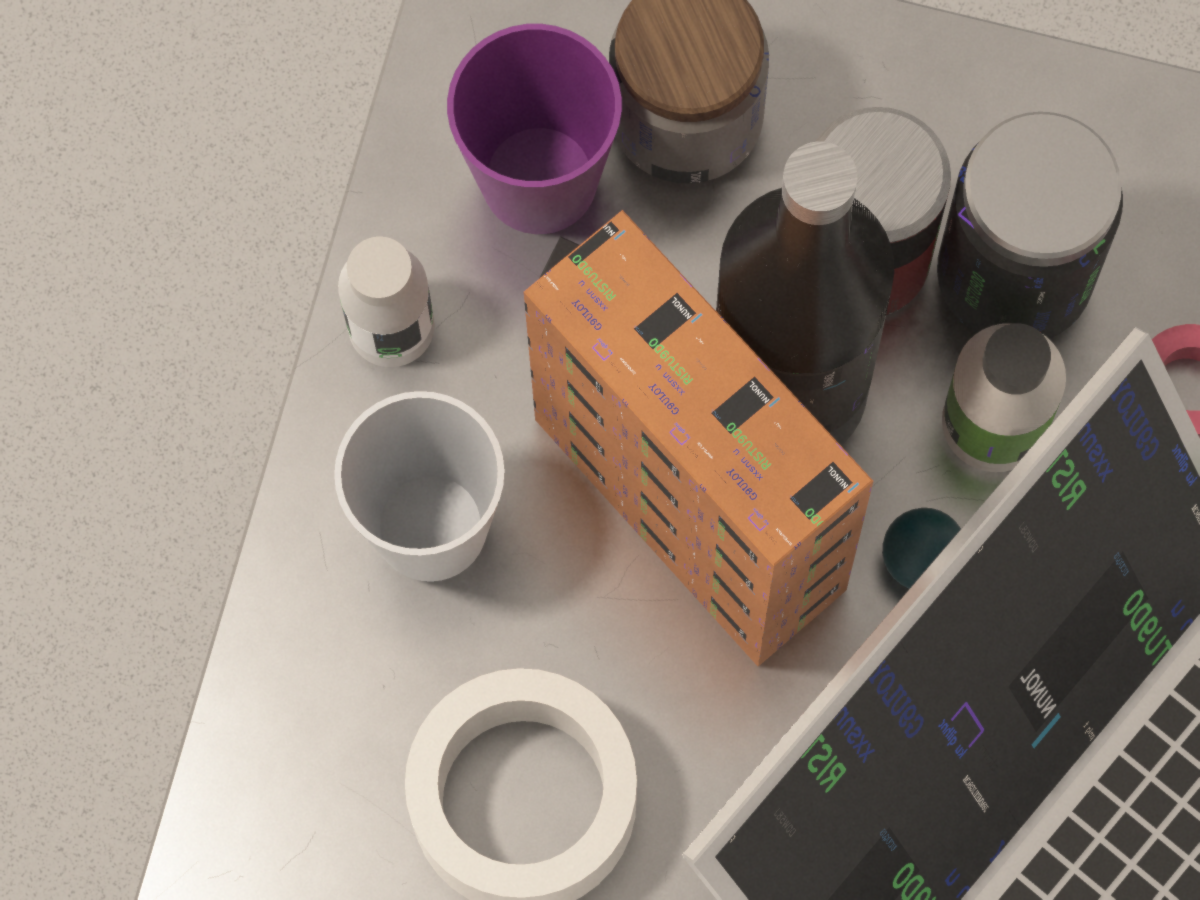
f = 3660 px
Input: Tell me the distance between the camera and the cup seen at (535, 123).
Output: 1.80 m
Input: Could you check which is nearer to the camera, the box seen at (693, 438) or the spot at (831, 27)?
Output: the box seen at (693, 438)
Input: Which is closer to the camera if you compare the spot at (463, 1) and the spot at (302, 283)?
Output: the spot at (463, 1)
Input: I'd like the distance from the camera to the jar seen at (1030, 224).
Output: 1.65 m
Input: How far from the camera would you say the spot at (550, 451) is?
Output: 1.76 m
